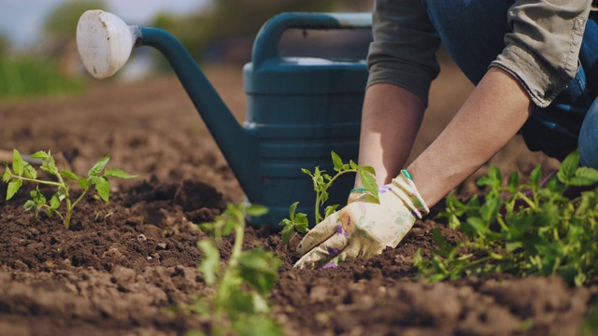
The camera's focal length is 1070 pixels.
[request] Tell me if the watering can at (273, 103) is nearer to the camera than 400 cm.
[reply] yes
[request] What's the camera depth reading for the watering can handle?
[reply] 169 cm
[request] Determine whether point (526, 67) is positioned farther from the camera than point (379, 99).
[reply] no
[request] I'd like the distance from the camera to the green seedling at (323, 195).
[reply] 147 cm
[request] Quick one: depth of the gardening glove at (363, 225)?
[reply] 139 cm
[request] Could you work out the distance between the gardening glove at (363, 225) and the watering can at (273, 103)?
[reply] 36 cm
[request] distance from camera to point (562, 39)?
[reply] 135 cm
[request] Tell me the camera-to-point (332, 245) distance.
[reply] 140 cm
